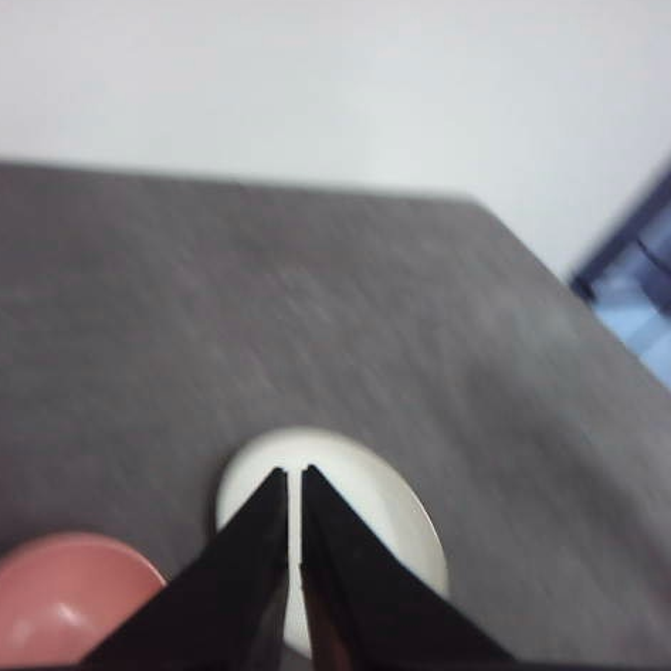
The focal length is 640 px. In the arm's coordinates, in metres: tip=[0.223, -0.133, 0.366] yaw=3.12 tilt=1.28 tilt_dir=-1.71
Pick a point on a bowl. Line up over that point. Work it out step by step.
Bowl: at (56, 606)
Spot straight below the gripper: below the image
Gap right in the image ≈ -0.038 m
Gap up in the image ≈ 0.141 m
Image right, in the arm's axes = (cos(yaw), sin(yaw)) = (cos(3.12), sin(3.12)) = (-1.000, 0.022)
Image up, in the arm's axes = (-sin(yaw), cos(yaw)) = (-0.022, -1.000)
Move = gap right × image right + gap up × image up = -0.038 × (-1.000, 0.022) + 0.141 × (-0.022, -1.000) = (0.035, -0.142) m
Target = tip + move = (0.223, -0.133) + (0.035, -0.142) = (0.258, -0.275) m
Length of the move = √(0.035² + (-0.142)²) = 0.146 m
Lined up before the move (within 0.02 m)? 0.146 ≥ 0.02, so no
